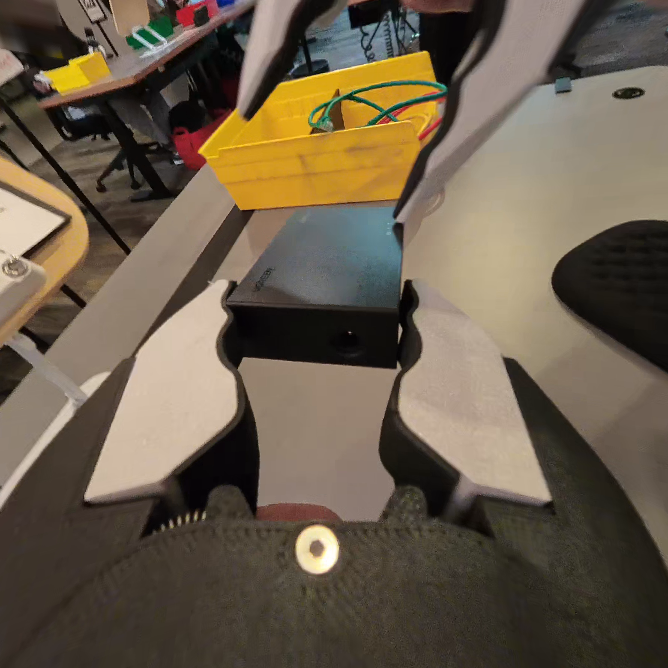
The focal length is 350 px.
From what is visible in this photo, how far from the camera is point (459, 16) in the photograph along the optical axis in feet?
4.495

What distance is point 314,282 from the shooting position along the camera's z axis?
0.110 meters

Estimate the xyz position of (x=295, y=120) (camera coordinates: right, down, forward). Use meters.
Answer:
(-0.069, -0.371, 0.564)

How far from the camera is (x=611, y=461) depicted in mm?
230

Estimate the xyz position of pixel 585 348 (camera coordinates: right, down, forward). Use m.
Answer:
(0.191, 0.009, 0.275)

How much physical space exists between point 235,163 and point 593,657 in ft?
1.644

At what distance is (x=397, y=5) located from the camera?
128.4 cm

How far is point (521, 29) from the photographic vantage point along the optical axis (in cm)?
10.1

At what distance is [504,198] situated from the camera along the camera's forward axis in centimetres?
39.7

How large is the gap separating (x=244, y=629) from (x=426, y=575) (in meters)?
0.024

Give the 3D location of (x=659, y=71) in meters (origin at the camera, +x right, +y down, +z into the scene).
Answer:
(0.455, -0.372, 0.479)

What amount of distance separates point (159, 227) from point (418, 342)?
58.3 centimetres

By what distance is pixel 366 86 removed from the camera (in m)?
0.503

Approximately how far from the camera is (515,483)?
65mm

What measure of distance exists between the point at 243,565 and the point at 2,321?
233 mm

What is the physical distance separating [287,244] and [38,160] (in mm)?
5370

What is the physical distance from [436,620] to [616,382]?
28.0cm

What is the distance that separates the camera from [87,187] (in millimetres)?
2843
